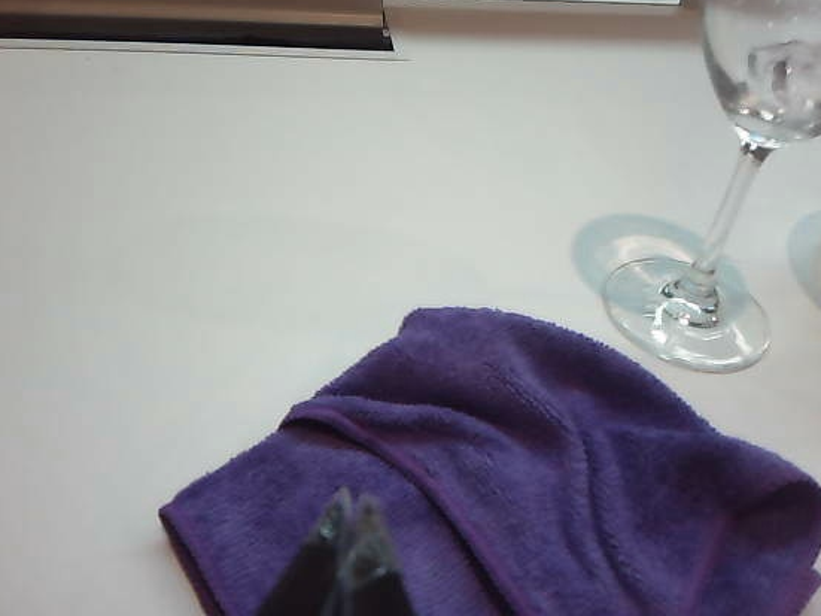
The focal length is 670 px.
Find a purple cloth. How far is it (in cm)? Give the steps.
Location: (523, 466)
Edges: (228, 461), (787, 461)
Size in pixels = 787 - 228 = 559 px
Physical size ≈ 17.2 cm
Distance = focal length * physical size / size in pixels = 670 * 17.2 / 559 = 20.6 cm
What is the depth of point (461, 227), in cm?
34.5
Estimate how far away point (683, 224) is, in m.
0.36
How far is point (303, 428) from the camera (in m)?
0.23
